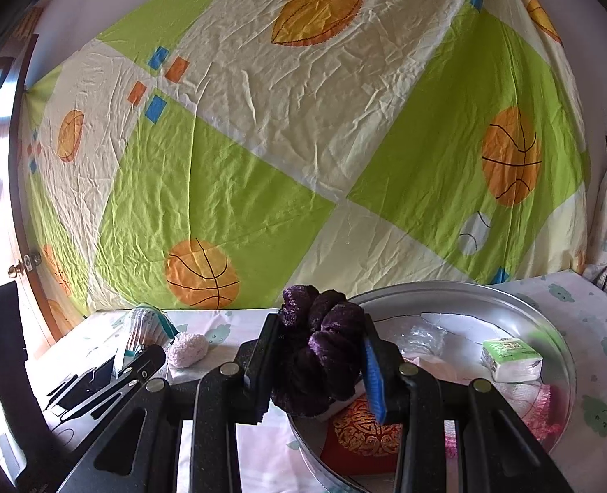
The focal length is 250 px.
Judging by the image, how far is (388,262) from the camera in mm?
383

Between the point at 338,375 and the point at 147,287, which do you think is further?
the point at 147,287

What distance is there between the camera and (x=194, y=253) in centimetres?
38.8

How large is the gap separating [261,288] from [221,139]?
24.6cm

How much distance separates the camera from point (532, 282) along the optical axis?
311 millimetres

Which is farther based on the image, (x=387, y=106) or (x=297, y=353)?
(x=387, y=106)

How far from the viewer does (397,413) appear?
2.38 inches

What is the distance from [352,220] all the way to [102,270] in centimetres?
54.2

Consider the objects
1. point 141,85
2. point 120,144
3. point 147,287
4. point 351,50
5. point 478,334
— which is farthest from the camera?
point 147,287

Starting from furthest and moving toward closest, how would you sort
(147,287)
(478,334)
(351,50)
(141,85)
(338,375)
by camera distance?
(147,287), (141,85), (351,50), (478,334), (338,375)

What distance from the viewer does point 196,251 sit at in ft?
1.27

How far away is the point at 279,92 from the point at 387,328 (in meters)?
0.34

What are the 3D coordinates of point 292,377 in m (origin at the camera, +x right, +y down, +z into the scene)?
(-0.005, 0.051, 0.090)

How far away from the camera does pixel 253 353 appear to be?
88mm

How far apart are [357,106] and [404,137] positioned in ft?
0.25

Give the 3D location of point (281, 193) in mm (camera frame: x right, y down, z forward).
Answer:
(-30, -73, 342)

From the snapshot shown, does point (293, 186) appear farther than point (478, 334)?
Yes

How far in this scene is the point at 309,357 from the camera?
9.2 centimetres

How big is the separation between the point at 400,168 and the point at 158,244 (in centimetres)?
40.7

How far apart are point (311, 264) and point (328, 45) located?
0.33 m

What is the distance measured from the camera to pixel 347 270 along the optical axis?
0.40 m

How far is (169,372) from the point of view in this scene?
0.28 metres

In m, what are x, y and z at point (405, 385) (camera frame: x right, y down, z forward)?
(0.032, 0.045, 0.068)
